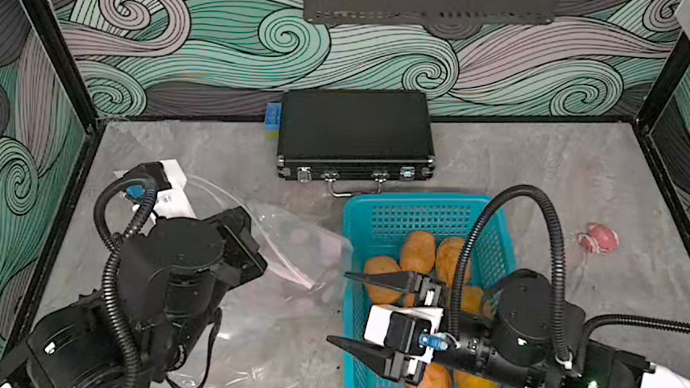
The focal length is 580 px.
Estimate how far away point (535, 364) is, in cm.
50.7
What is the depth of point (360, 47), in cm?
114.8
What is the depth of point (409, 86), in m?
1.225
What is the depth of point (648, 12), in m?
1.084
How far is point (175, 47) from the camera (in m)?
1.149
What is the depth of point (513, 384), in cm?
54.1
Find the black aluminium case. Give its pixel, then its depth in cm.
(313, 124), 116.6 cm
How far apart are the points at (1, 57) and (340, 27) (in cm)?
58.6
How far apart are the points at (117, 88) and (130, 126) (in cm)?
8.3
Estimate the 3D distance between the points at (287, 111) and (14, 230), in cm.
53.2
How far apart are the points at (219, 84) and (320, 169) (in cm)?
30.4
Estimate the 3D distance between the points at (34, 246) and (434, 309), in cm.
82.4
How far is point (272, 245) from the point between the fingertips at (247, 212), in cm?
5.2
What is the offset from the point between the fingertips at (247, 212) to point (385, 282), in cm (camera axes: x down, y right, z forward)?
6.4, 14.7, -6.7
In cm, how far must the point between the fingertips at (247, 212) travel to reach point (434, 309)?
22.7
